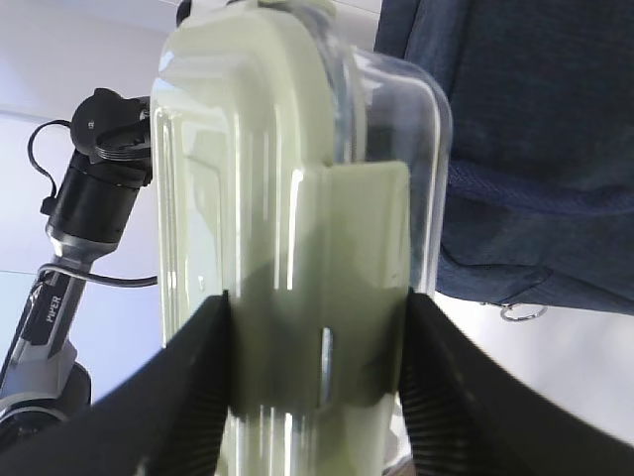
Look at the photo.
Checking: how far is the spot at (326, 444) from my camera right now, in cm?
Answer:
10.2 cm
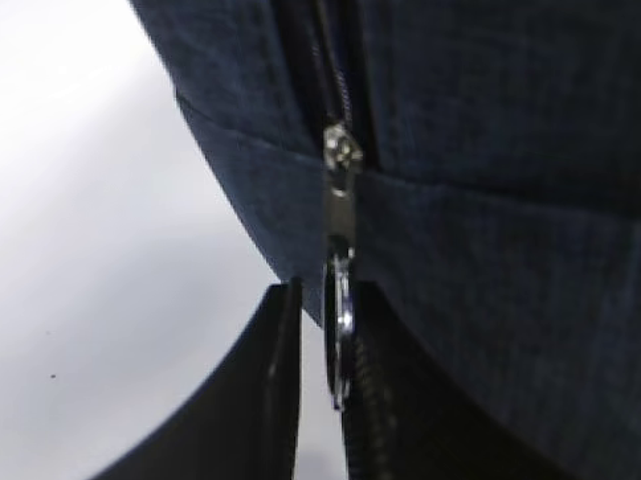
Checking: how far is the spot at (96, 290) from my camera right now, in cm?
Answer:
22.0 cm
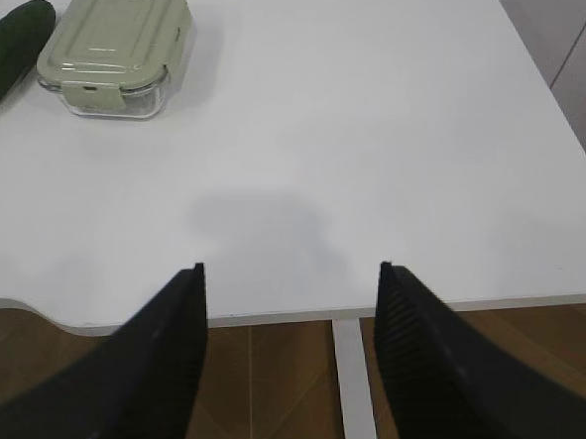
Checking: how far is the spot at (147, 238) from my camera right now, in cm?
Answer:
35.6 cm
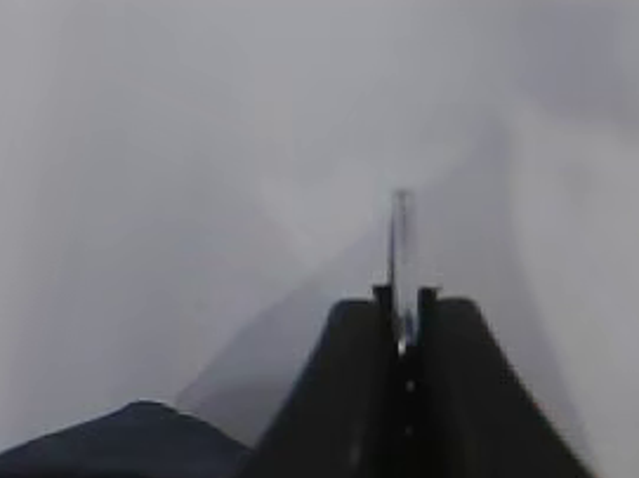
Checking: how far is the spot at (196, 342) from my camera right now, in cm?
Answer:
22.9 cm
